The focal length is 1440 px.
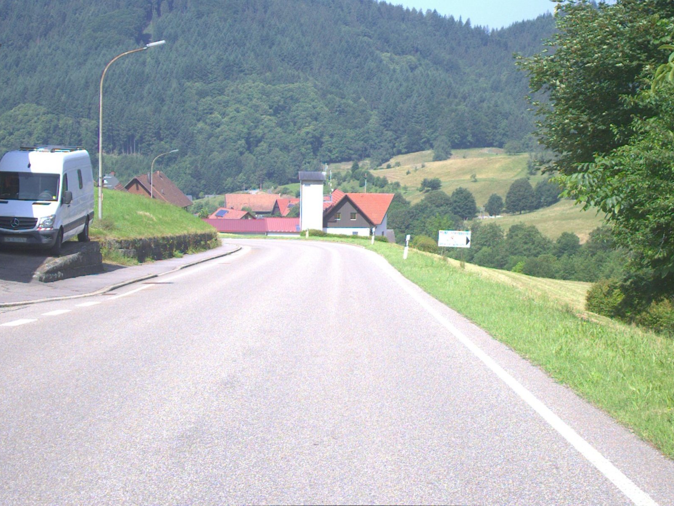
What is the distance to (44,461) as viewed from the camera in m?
9.17

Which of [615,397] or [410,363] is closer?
[615,397]

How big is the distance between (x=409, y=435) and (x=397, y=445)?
1.22 feet

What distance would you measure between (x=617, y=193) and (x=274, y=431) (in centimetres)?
1328

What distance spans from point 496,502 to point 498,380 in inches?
241

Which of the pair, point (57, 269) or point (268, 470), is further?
point (57, 269)

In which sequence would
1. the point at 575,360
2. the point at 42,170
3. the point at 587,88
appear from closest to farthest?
the point at 575,360 < the point at 587,88 < the point at 42,170

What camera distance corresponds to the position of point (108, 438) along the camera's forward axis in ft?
33.2

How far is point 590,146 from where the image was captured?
24.6 m

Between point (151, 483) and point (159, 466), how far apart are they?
1.61 ft

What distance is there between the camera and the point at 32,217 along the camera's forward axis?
3623cm

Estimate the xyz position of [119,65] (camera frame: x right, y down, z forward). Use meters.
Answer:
(-7.20, -6.15, 47.85)

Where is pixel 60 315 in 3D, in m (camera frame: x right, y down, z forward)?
(-4.35, 0.97, 22.74)

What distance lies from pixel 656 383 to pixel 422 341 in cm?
560

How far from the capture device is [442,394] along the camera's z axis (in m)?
12.7

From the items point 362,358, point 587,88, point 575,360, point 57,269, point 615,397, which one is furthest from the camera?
point 57,269

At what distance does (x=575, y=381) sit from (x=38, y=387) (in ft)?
16.4

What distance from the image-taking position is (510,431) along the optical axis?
1059 centimetres

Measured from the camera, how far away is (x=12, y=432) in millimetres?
10206

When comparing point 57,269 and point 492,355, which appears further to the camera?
point 57,269

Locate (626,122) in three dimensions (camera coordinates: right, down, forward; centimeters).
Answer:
(477, -214, 2375)

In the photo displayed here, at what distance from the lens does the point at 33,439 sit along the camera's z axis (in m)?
10.0

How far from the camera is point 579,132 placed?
25.0m
